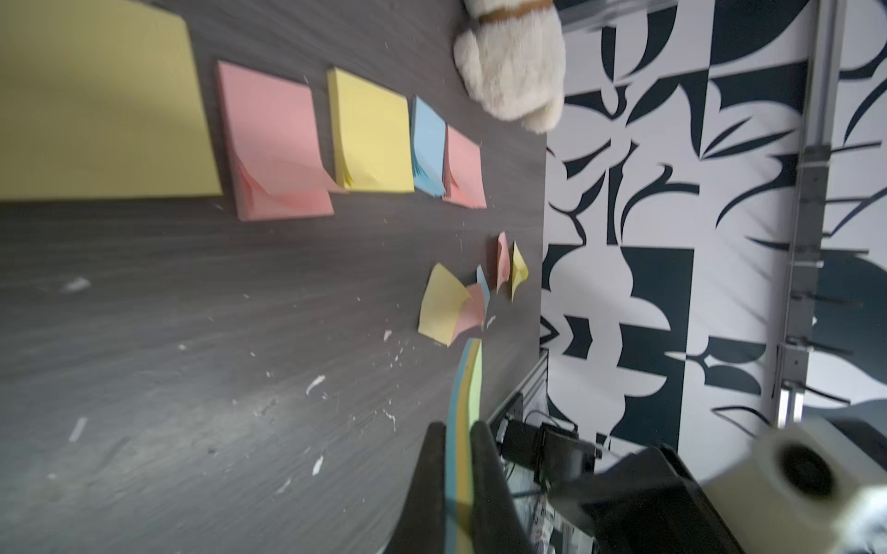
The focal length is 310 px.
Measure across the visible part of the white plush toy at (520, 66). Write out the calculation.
True span ≈ 12.6 cm
Edges: (457, 66), (565, 66)
Apparent span = 565 - 457 = 108 px
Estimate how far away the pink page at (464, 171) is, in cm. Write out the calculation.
True span ≈ 8.1 cm
Edges: (463, 135), (465, 206)
Apparent span = sqrt((465 - 463)^2 + (206 - 135)^2) = 71 px
Distance from the camera = focal length * true span / apparent span = 310 * 8.1 / 71 = 35.4 cm
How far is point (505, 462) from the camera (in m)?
0.553
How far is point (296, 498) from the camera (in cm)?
21.5
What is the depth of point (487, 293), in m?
0.464
